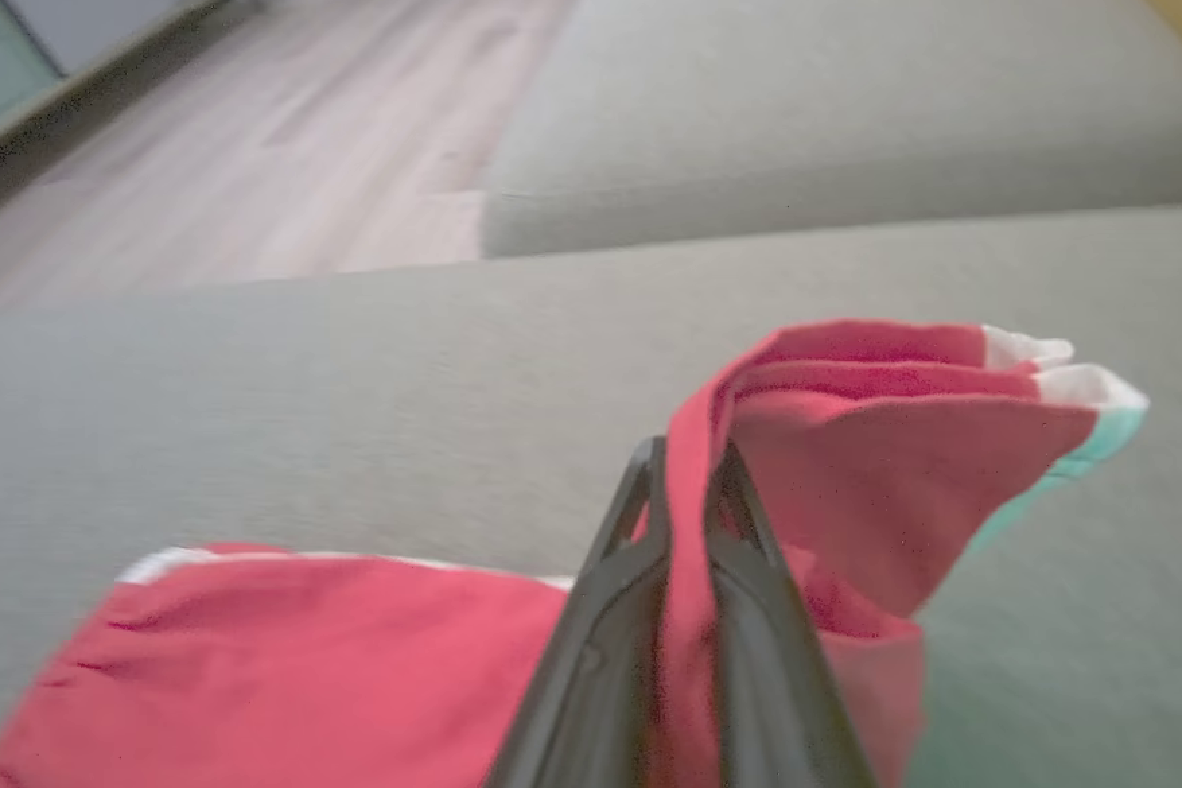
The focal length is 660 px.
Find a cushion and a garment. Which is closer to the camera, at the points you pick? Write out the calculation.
Cushion: at (863, 50), depth: about 48.7 cm
Garment: at (276, 694), depth: about 16.6 cm
Compare the depths: 16.6 < 48.7
Closer to the camera: garment
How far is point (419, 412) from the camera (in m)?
0.281
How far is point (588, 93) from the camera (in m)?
0.535
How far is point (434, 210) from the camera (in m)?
1.202
